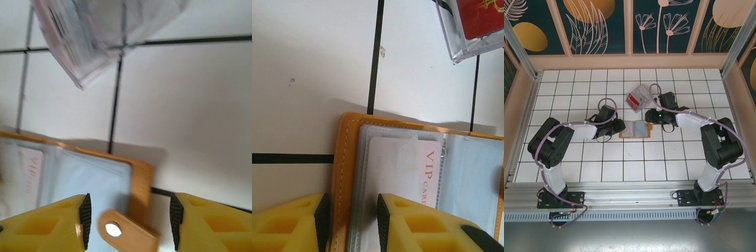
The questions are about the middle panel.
how far left right up down to get on the whitish VIP card seen at (406, 173)
Answer: 0.028 m right, 0.003 m up
What's the approach distance from the fingertips to the whitish VIP card seen at (406, 173)?
Answer: 0.017 m
